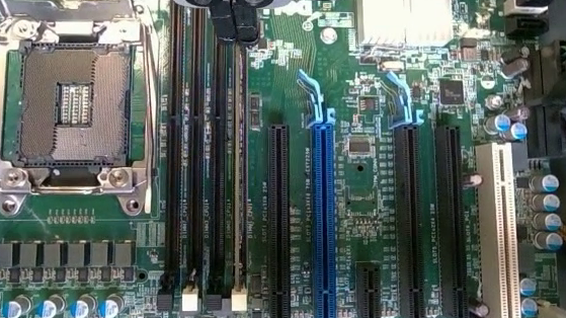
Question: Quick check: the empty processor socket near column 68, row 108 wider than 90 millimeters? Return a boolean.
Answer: false

